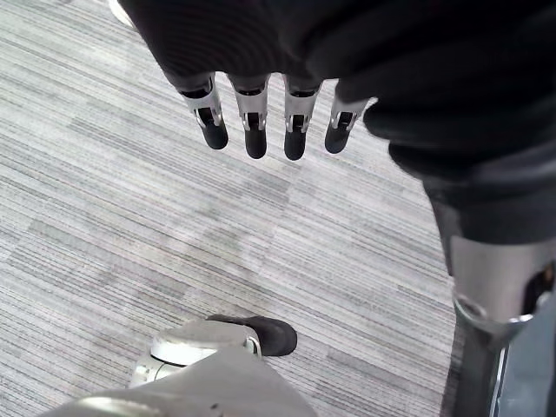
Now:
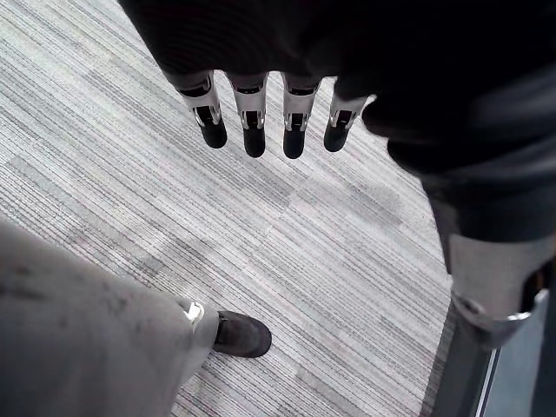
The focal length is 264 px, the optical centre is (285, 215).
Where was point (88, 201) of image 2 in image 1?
[107, 244]
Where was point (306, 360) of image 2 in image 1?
[333, 340]
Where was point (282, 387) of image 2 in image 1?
[317, 368]
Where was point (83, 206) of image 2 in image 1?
[104, 250]
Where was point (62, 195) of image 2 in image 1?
[83, 245]
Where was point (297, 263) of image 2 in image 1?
[308, 254]
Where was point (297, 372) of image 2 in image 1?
[327, 353]
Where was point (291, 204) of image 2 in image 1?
[290, 199]
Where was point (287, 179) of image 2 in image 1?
[281, 175]
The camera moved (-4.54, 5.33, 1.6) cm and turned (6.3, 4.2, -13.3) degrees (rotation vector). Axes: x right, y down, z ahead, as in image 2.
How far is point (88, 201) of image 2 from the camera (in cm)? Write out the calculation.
Same point in image 1: (107, 244)
Lens distortion: small
With the camera's turn undone = (107, 244) rotated by (-6.3, -4.2, 13.3) degrees = (70, 229)
Parallax in y = 229 - 201 = 28 px
Pixels from centre = 229 - 215 = 14 px
Depth = (focal length · move down - pixels from centre · move ahead) / parallax = (264 · 5.33 - 14 · 1.6) / 28 = (1407.12 - 22.4) / 28 = 1384.72 / 28 = 49.5 cm
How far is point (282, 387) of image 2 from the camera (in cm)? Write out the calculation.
Same point in image 1: (317, 368)
Lens distortion: small
With the camera's turn undone = (317, 368) rotated by (-6.3, -4.2, 13.3) degrees = (257, 410)
Parallax in x = 257 - 282 = -25 px
Pixels from centre = 257 - 285 = -28 px
Depth = (focal length · move right - pixels from centre · move ahead) / parallax = (264 · (-4.54) - (-28) · 1.6) / (-25) = (-1198.56 - (-44.8)) / (-25) = -1153.76 / (-25) = 46.2 cm
